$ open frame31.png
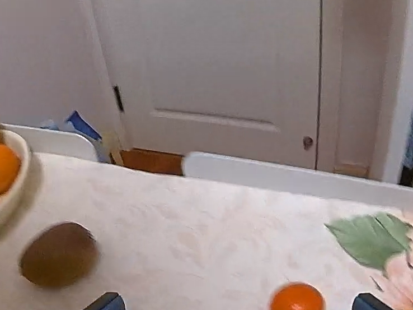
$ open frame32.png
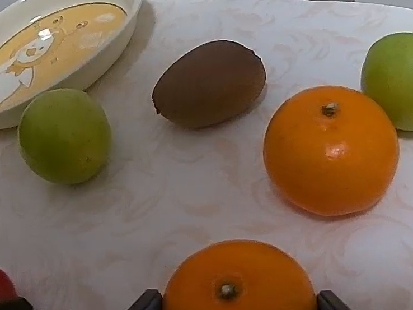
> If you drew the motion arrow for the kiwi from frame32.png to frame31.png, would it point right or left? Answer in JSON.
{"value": "left"}
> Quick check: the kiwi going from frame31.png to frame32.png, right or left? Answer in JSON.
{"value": "right"}
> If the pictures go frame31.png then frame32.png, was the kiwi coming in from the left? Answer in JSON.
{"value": "yes"}
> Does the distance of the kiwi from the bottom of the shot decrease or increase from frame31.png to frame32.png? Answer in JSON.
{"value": "increase"}
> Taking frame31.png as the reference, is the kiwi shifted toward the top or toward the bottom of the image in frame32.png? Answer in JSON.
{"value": "toward the top"}
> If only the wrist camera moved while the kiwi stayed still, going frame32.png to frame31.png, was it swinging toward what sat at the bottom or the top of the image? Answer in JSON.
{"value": "the top"}
